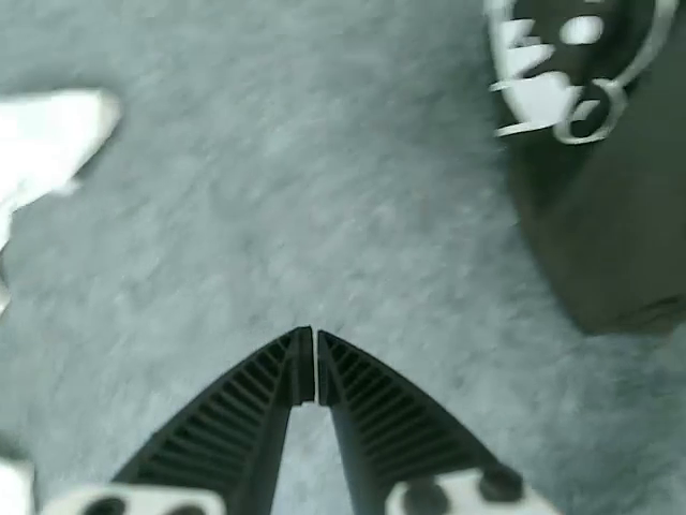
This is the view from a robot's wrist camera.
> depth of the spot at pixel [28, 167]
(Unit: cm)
23.4 centimeters
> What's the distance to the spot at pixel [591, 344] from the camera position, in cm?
22.7 centimeters
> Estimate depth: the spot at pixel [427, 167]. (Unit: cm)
23.3 centimeters
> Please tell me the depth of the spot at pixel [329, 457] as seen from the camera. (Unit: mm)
255 millimeters
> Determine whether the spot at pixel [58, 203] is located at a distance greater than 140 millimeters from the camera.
yes
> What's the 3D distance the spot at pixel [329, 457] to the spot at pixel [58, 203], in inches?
8.0 inches
